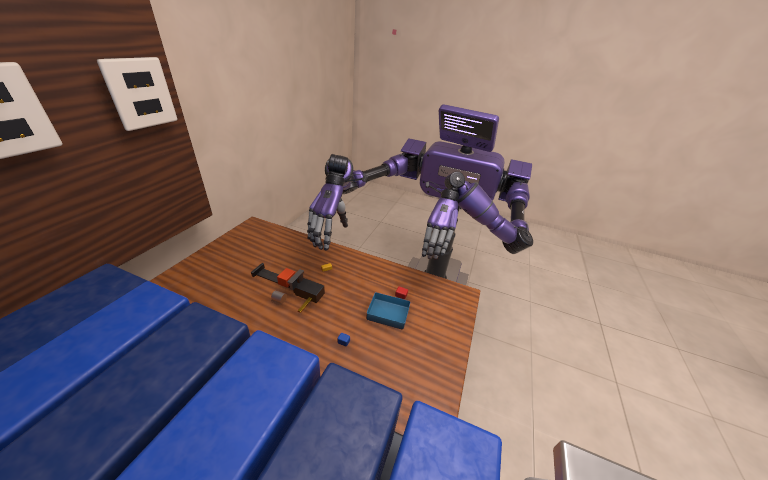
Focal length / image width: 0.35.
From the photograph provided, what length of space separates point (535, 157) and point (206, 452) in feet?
13.185

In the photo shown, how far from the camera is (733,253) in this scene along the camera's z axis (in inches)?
132.69

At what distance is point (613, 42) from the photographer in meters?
2.849

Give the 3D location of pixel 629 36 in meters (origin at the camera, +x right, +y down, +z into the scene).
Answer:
(2.334, -1.935, 2.788)

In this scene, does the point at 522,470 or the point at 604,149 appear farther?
the point at 604,149

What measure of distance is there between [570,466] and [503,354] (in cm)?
185.2

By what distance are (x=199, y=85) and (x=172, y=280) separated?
1.388 metres

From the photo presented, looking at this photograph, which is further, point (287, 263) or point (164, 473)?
point (287, 263)

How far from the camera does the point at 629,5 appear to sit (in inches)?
105.78

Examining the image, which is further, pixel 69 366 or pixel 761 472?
pixel 761 472

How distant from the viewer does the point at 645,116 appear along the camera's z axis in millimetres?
3042

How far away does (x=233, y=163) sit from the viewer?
2494mm

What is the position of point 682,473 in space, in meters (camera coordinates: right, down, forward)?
(1.778, 1.391, 1.747)

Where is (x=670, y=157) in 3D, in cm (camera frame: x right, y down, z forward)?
(306.5, -88.3, 313.7)

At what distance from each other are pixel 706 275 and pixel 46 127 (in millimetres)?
5615

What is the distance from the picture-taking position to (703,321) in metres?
2.792

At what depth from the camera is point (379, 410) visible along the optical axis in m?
0.776

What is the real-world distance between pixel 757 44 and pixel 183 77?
4615 millimetres

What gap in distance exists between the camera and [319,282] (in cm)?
161.3

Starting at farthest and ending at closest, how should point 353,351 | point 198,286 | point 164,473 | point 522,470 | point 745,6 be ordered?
point 745,6 → point 522,470 → point 198,286 → point 353,351 → point 164,473

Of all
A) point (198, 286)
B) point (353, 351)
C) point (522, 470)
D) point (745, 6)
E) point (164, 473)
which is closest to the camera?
point (164, 473)

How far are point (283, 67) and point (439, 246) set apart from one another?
240.9 cm

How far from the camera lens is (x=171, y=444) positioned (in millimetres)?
676
